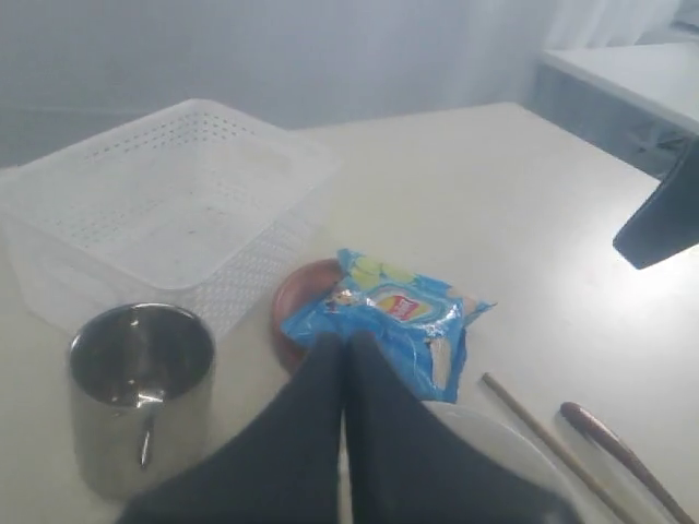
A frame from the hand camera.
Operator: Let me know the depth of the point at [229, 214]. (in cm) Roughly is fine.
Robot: 50cm
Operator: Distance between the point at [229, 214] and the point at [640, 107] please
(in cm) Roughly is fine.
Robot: 92cm
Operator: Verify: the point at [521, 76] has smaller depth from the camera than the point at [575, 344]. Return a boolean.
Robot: false
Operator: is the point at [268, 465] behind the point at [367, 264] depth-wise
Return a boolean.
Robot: false
